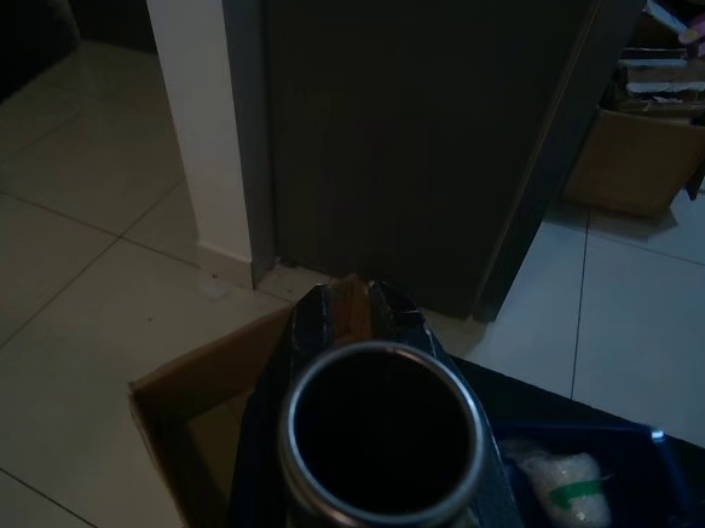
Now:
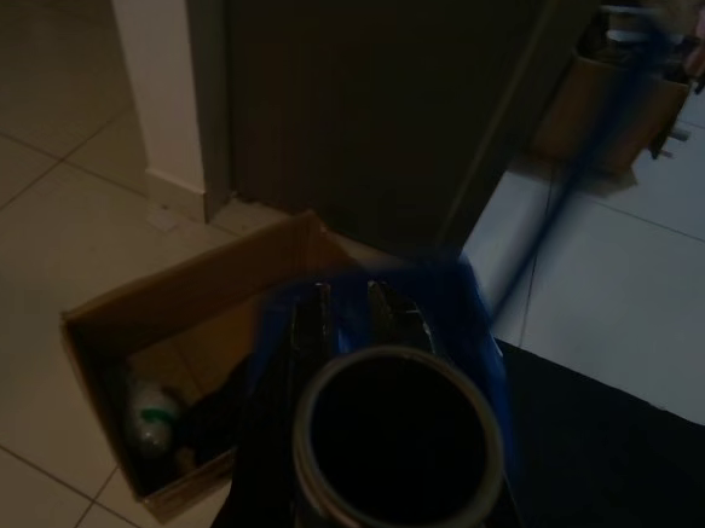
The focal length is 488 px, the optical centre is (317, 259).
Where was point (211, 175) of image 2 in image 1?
[257, 245]
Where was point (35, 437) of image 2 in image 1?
[105, 503]
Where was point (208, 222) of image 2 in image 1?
[256, 288]
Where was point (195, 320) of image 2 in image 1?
[249, 384]
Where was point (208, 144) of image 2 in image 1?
[255, 217]
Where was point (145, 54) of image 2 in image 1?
[198, 144]
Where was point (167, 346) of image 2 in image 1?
[224, 409]
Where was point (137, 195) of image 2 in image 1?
[189, 265]
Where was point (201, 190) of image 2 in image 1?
[248, 259]
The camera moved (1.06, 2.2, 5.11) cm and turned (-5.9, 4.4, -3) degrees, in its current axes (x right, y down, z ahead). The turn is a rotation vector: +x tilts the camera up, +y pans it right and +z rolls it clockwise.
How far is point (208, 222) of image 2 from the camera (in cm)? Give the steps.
Same point in image 1: (256, 288)
Lens distortion: small
Without the rotation = (256, 288) rotated by (5.9, -4.4, 3) degrees = (217, 233)
Shift in y = 233 - 222 = 11 px
Pixels from centre = 233 - 259 = -26 px
Depth = (focal length * move down - pixels from centre * move ahead) / shift = (488 * 2.2 - (-26) * 5.11) / 11 = (1073.6 - (-132.86)) / 11 = 1206.46 / 11 = 109.7 cm
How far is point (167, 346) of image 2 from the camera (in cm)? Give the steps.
Same point in image 1: (224, 409)
Lens distortion: small
Without the rotation = (224, 409) rotated by (5.9, -4.4, 3) degrees = (181, 352)
Shift in x = 181 - 167 = 14 px
Pixels from centre = 181 - 317 = -136 px
Depth = (focal length * move right - pixels from centre * move ahead) / shift = (488 * 1.06 - (-136) * 5.11) / 14 = (517.28 - (-694.96)) / 14 = 1212.24 / 14 = 86.6 cm
